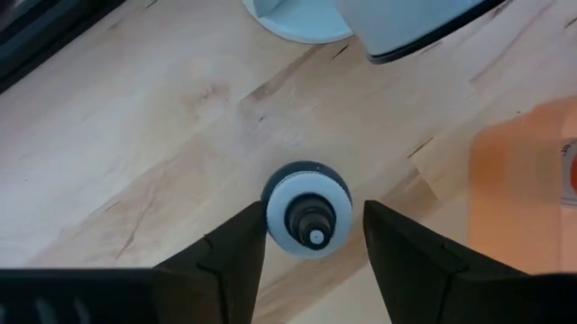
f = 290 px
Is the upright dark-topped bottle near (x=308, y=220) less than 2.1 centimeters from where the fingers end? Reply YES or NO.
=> YES
